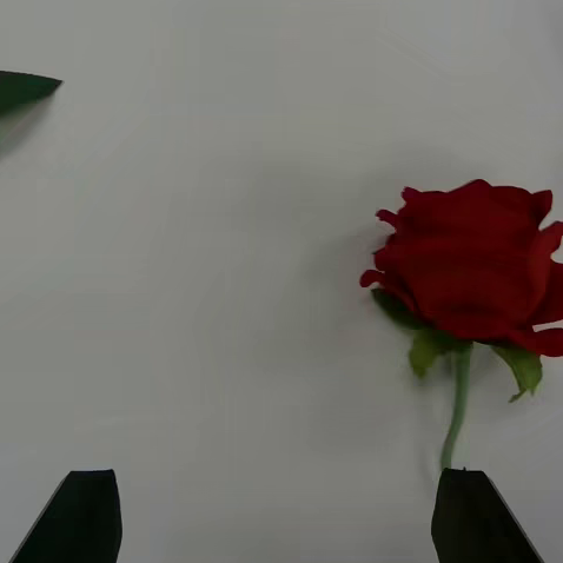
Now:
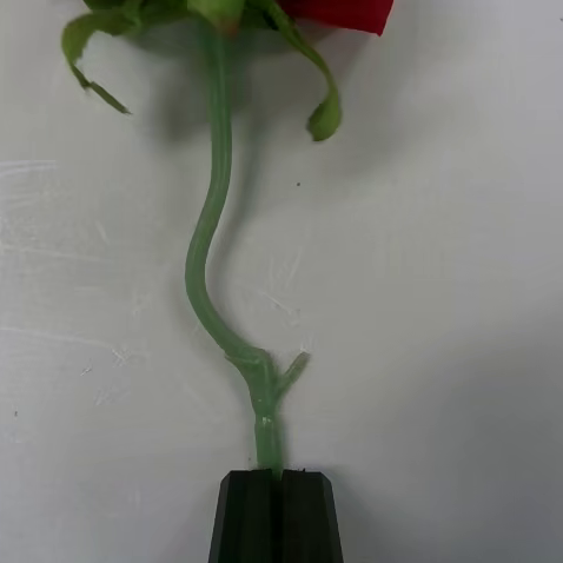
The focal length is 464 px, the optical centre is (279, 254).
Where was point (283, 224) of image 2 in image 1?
[491, 434]
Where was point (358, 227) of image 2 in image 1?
[524, 444]
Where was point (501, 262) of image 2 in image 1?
out of view
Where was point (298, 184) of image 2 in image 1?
[499, 415]
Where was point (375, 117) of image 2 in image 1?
[537, 388]
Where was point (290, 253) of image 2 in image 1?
[492, 451]
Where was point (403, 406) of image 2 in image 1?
[537, 545]
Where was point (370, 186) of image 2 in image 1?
[531, 424]
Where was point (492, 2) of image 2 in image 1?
out of view
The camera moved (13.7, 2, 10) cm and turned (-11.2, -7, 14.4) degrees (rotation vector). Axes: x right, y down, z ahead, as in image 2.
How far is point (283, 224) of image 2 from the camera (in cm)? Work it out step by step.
In image 1: (491, 434)
Lens distortion: small
With the camera's turn undone = (491, 434) rotated by (11.2, 7, -14.4) degrees = (581, 280)
Disparity in x = 581 - 283 = 298 px
Pixels from centre = 581 - 279 = 302 px
Depth = (focal length * move right - pixels from centre * move ahead) / disparity = (464 * 13.7 - 302 * 10) / 298 = (6356.8 - 3020) / 298 = 3336.8 / 298 = 11.2 cm
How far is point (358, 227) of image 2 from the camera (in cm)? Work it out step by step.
In image 1: (524, 444)
Lens distortion: small
With the camera's turn undone = (524, 444) rotated by (11.2, 7, -14.4) degrees = (618, 282)
Disparity in x = 618 - 358 = 260 px
Pixels from centre = 618 - 279 = 339 px
Depth = (focal length * move right - pixels from centre * move ahead) / disparity = (464 * 13.7 - 339 * 10) / 260 = (6356.8 - 3390) / 260 = 2966.8 / 260 = 11.4 cm
